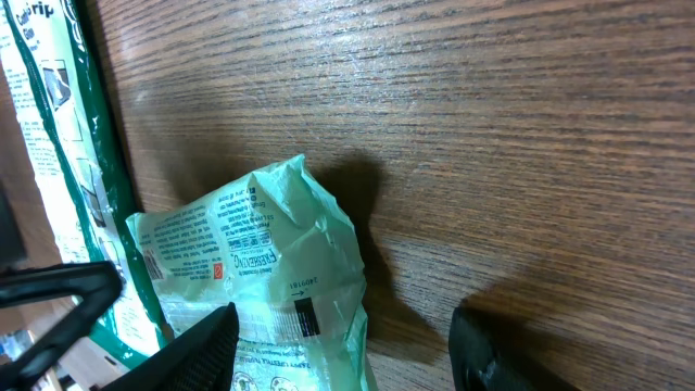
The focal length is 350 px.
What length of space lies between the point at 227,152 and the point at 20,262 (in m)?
0.517

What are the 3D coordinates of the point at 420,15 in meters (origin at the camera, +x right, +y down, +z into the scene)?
(0.017, -0.040, 0.078)

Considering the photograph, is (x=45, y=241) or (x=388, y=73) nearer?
(x=388, y=73)

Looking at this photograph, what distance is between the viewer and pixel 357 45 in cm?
9.0

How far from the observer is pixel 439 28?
0.077 m

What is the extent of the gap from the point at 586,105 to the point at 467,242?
0.039 m

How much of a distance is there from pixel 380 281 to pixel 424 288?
0.048 ft

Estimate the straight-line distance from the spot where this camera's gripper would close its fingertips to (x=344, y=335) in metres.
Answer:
0.007

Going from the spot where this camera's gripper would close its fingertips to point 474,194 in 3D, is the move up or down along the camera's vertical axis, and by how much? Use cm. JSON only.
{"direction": "up", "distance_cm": 3.5}

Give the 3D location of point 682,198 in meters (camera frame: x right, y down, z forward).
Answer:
(0.059, 0.001, 0.061)

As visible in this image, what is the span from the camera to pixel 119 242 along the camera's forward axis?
0.194 meters

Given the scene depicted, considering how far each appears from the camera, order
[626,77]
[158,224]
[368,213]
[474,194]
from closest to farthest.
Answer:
[626,77] → [474,194] → [368,213] → [158,224]

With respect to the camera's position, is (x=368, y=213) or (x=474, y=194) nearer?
(x=474, y=194)

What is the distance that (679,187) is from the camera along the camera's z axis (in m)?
0.061

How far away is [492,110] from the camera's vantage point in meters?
0.075

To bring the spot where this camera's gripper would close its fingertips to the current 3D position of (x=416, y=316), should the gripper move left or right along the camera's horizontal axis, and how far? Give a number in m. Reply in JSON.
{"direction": "right", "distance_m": 0.022}

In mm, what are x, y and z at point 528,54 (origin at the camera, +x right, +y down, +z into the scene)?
(36, -27, 69)

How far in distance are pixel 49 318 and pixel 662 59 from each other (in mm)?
712

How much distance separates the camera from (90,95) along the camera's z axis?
17.0 centimetres

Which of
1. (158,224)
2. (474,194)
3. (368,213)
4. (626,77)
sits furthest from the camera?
(158,224)

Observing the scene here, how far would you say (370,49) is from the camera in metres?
0.088

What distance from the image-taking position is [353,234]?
10.2cm

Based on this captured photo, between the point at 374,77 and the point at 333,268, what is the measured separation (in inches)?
2.05

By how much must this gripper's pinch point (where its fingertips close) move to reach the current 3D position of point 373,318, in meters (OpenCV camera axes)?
(0.010, 0.006, 0.021)

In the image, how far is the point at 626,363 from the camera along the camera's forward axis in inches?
2.93

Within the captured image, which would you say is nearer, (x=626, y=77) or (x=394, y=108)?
(x=626, y=77)

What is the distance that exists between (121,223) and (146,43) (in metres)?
0.099
